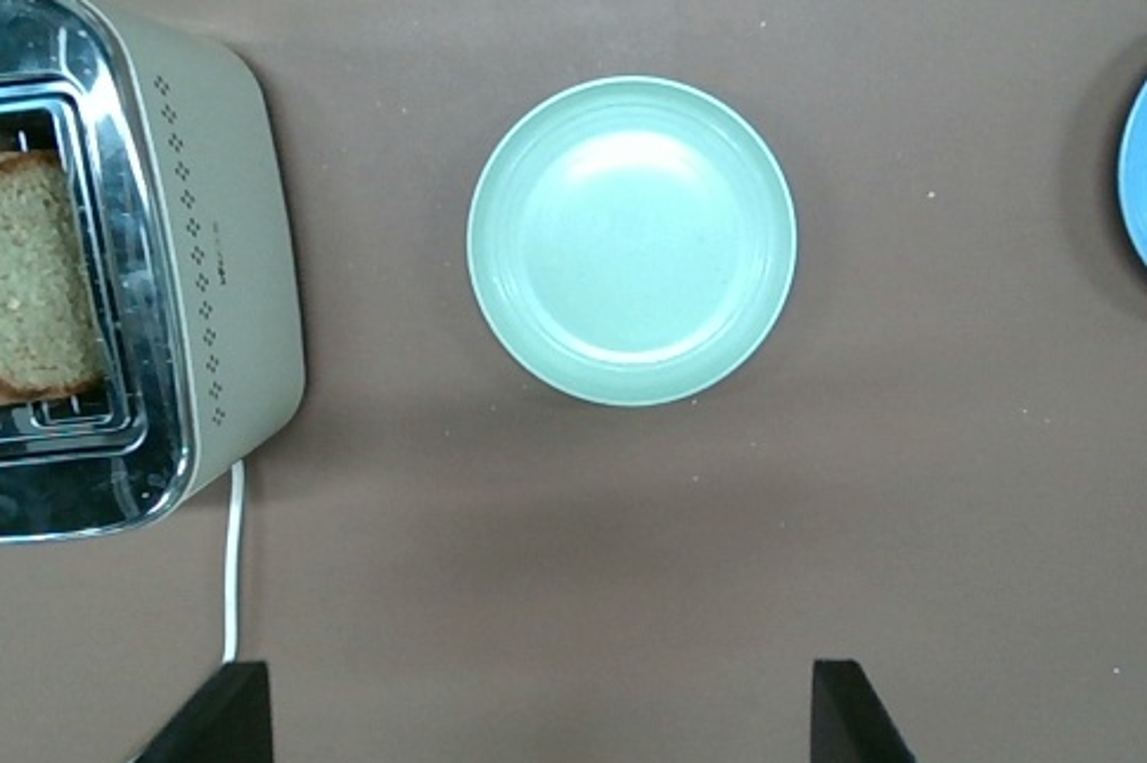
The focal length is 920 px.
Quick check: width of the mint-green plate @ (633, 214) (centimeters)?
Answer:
about 19.8 centimeters
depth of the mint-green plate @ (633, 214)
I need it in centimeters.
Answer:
about 56.9 centimeters
